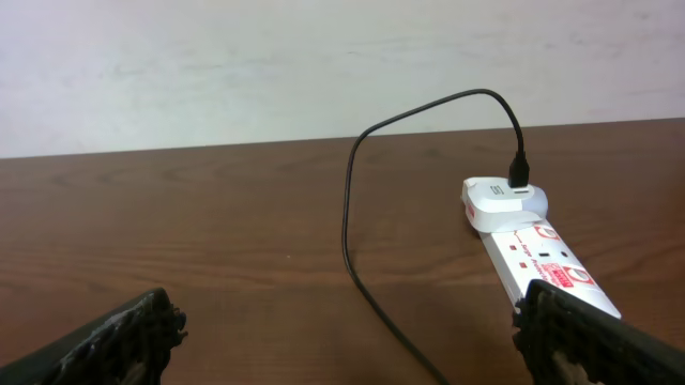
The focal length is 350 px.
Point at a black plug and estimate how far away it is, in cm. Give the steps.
Position in the image: (519, 169)
Endpoints: (519, 152), (519, 187)
Span in the image = 187 - 152 = 35 px
True span: about 3.3 cm
Depth = focal length * true span / span in the image = 350 * 3.3 / 35 = 33.0 cm
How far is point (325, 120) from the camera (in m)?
0.598
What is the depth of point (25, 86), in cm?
60.0
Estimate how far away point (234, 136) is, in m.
0.625
